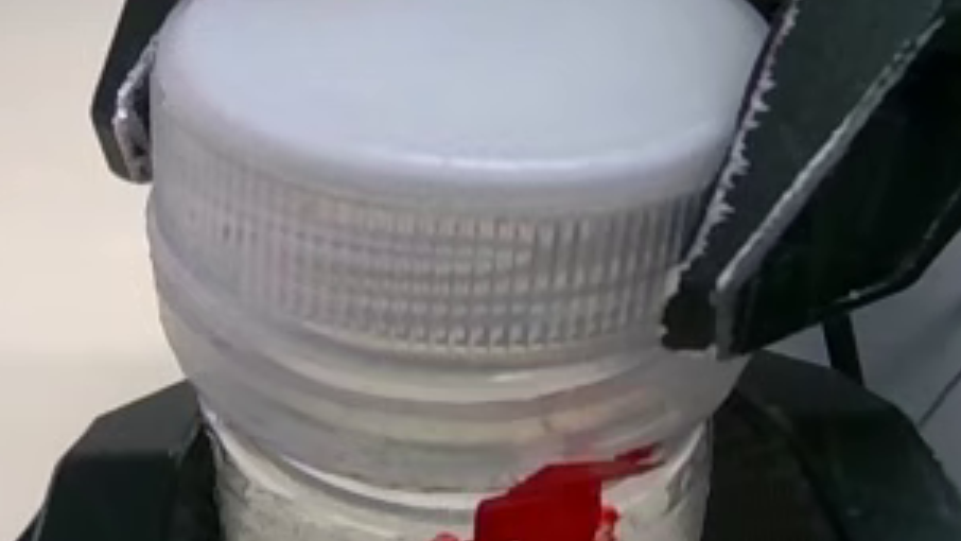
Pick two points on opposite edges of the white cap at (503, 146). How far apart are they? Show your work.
Real size: about 3.1 cm
Edge pixels: (153, 98), (711, 175)
Size in the image = sqrt((711 - 153)^2 + (175 - 98)^2) = 563 px
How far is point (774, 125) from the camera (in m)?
0.065
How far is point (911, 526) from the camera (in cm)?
6.4
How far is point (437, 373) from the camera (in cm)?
6.2
